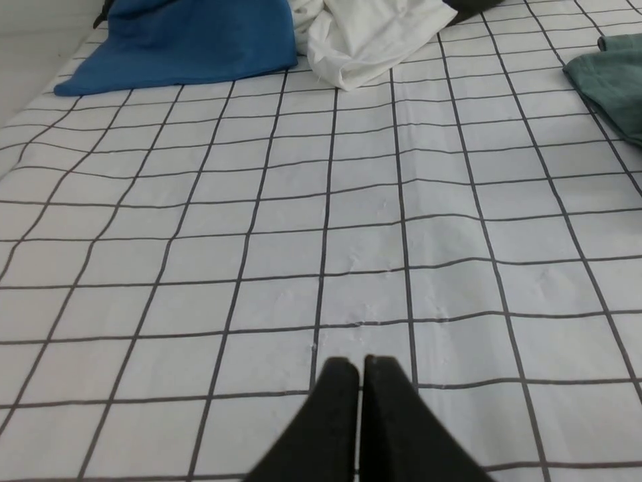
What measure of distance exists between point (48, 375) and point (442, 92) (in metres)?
0.36

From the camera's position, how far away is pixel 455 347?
0.29 metres

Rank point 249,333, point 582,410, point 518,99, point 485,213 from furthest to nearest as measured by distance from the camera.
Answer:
1. point 518,99
2. point 485,213
3. point 249,333
4. point 582,410

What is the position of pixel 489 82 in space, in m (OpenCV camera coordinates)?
(0.143, -0.135, 0.512)

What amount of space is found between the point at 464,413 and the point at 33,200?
12.72 inches

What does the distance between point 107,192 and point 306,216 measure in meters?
0.14

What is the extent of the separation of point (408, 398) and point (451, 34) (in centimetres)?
56.2

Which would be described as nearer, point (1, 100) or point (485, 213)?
point (485, 213)

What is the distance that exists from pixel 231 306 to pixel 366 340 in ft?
0.26

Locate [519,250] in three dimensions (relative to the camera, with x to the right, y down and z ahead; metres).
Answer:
(0.115, 0.005, 0.345)

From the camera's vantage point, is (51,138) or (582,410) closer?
(582,410)

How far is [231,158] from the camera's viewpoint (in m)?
0.45

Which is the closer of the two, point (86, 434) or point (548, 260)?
point (86, 434)

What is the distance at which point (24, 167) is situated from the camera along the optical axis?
0.46 m

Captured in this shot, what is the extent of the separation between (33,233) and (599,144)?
15.26 inches

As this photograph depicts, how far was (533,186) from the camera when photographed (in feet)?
1.28

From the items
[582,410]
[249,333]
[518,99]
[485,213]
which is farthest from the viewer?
[518,99]

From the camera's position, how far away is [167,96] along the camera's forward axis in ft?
1.77

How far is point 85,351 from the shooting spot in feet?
1.03

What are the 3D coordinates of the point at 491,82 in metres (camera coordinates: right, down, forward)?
(0.146, -0.135, 0.512)

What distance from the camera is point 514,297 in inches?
12.44

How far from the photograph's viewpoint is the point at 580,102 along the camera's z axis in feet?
1.55

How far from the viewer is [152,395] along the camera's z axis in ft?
0.95
